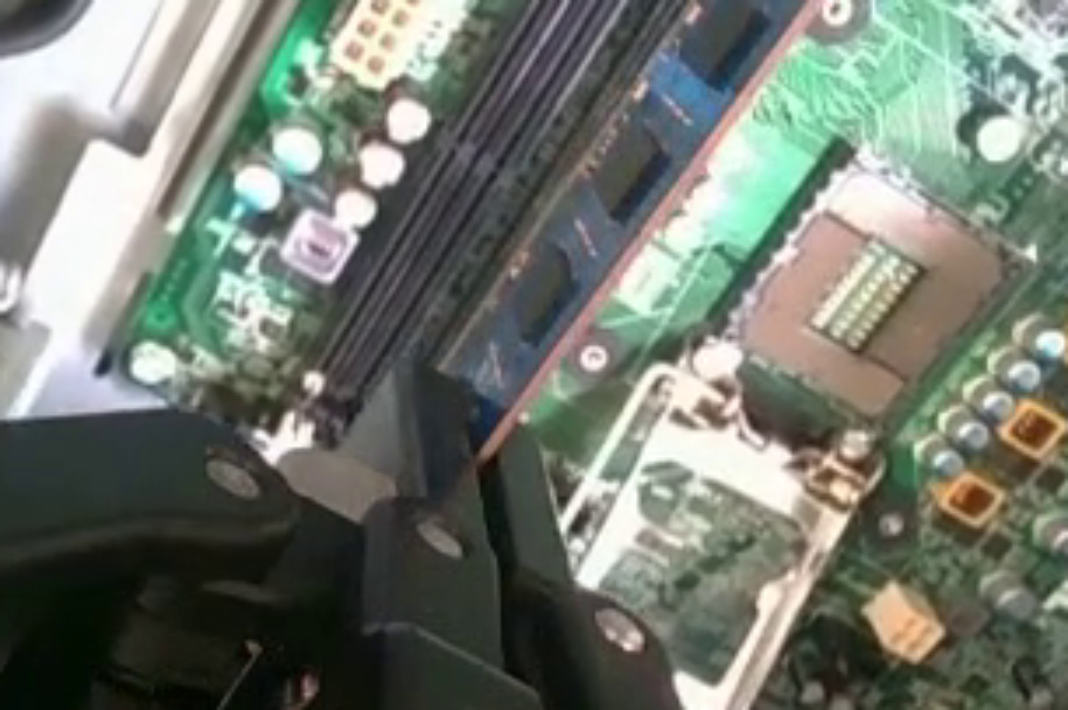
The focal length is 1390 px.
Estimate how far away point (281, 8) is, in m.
0.244
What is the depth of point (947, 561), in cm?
29.3
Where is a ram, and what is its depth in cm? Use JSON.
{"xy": [733, 61], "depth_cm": 14.4}
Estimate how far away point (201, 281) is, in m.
0.261
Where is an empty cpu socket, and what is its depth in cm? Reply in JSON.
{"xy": [856, 288], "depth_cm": 26.2}
